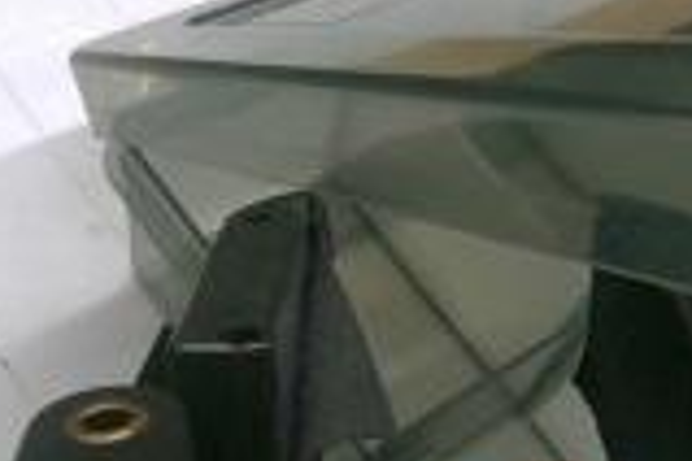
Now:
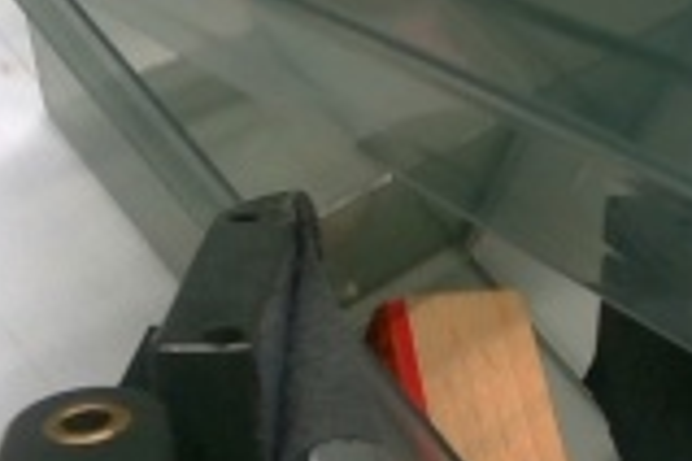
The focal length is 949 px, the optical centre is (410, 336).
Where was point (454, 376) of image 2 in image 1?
out of view
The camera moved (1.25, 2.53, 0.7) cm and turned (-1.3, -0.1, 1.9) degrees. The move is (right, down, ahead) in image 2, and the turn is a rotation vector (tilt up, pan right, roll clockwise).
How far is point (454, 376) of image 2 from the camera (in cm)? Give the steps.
Same point in image 1: out of view, so can't triangulate
Depth ~ 14.4 cm
